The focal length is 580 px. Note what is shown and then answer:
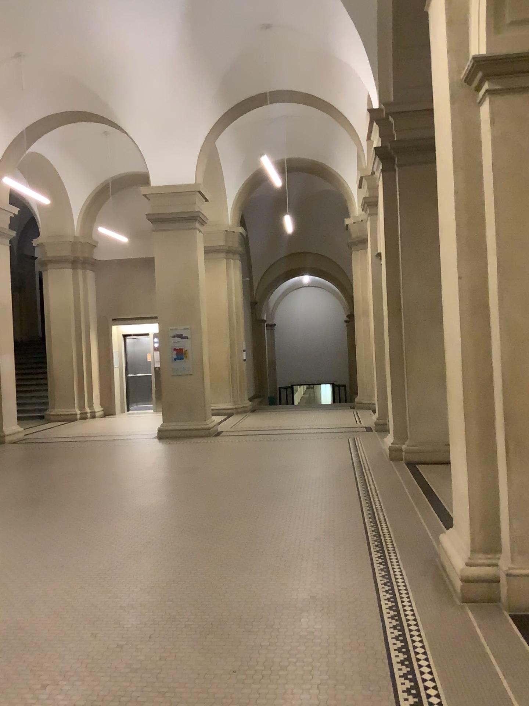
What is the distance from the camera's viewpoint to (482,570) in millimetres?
3527

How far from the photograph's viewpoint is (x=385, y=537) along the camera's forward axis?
4566 millimetres

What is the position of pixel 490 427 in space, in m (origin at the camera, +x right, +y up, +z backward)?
(1.40, -0.51, -3.60)

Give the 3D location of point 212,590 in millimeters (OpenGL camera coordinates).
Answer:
(-334, -1595, -3812)

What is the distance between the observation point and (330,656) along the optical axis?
2.95 meters

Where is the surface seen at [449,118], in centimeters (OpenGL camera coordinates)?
(117, 143, -368)

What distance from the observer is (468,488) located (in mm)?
3627

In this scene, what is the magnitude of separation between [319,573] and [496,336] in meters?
1.96

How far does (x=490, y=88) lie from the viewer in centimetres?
344

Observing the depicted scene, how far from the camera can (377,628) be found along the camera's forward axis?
3.19 m

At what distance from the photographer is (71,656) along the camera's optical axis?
120 inches

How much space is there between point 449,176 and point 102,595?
11.4 feet

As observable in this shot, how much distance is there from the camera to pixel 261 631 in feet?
10.6

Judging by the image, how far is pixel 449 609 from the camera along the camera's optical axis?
338 cm

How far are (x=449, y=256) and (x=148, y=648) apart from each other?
2862 mm
